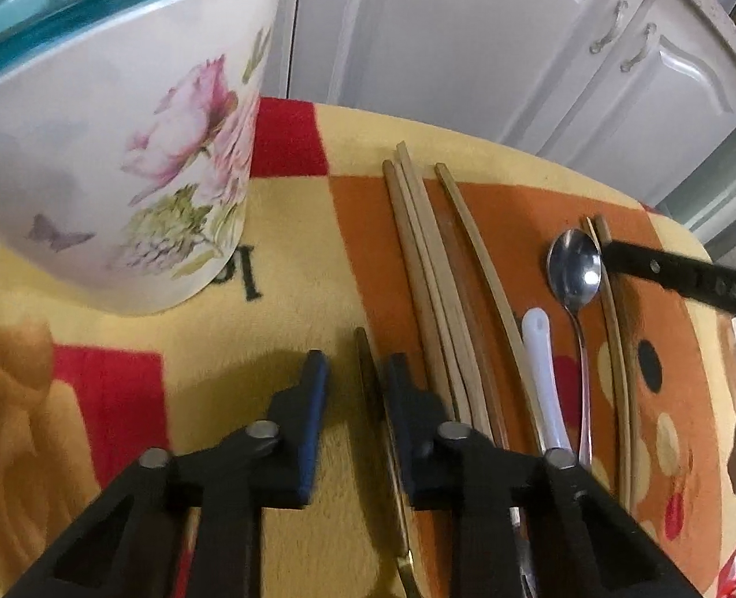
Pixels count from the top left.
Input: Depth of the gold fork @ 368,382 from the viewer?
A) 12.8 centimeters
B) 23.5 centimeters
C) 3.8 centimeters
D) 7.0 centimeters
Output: A
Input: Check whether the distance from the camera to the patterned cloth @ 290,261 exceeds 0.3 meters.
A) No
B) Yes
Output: A
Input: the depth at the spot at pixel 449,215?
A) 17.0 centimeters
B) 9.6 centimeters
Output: A
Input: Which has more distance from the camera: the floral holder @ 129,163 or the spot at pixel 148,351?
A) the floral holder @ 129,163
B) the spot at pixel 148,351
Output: B
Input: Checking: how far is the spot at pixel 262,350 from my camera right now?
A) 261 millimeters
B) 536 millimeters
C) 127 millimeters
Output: C
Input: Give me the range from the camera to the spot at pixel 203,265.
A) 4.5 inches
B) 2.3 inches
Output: A
